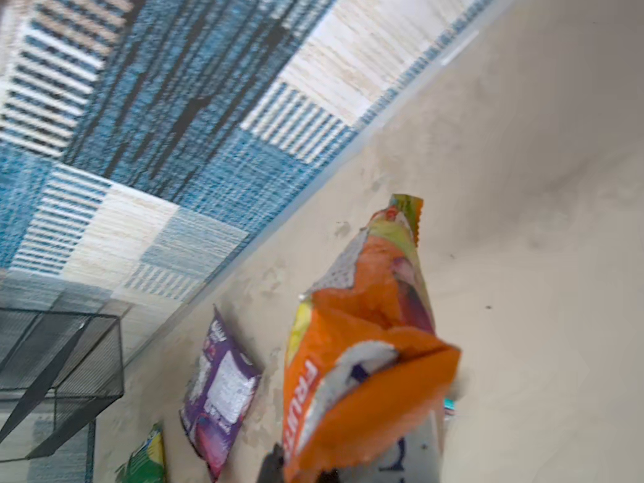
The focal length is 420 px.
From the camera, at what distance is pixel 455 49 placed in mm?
407

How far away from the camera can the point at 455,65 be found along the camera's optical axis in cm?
40.0

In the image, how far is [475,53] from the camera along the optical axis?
387mm

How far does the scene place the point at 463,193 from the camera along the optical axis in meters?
0.36

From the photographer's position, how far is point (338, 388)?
0.08 meters

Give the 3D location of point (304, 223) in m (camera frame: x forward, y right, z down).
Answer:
(0.502, -0.023, -0.020)

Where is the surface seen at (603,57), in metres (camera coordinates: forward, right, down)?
(0.309, 0.198, -0.122)

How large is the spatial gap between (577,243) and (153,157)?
412mm

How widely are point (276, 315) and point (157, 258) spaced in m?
0.22

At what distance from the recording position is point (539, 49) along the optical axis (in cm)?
34.6

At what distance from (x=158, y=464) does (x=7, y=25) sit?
1.782ft

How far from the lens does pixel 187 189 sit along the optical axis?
20.21 inches

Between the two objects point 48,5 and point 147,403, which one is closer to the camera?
point 48,5

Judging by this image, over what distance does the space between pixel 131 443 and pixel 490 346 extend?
0.65 m

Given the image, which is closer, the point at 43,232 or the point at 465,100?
the point at 465,100

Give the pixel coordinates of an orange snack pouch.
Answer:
(355,365)

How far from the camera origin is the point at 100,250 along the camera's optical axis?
562 millimetres

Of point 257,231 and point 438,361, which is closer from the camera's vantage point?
point 438,361
